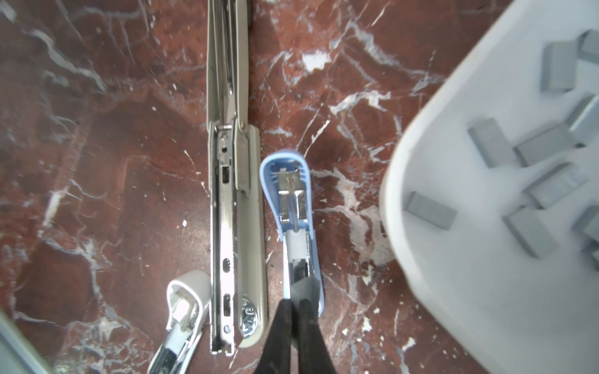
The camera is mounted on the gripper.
Query: In the wrist camera image, does the staples need to be moved right or left to be at the small pale-blue stapler?
Result: Left.
Query: Does pushing the gripper 29 mm ahead make its fingertips overshoot the staples? (yes/no)
Result: No.
